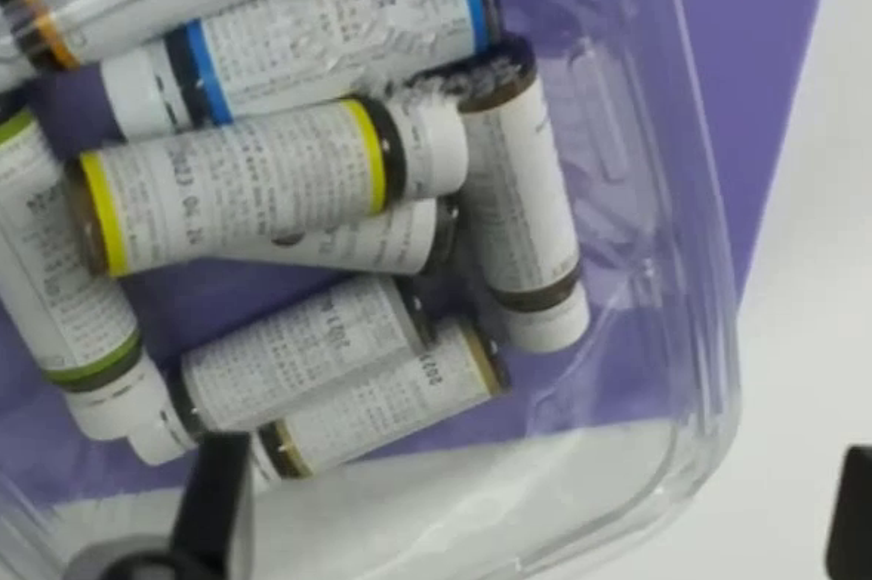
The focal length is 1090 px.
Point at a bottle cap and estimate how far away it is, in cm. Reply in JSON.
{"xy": [541, 332], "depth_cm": 28.1}
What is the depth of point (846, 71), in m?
0.278
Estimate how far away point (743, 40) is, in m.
0.259
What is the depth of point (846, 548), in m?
0.158
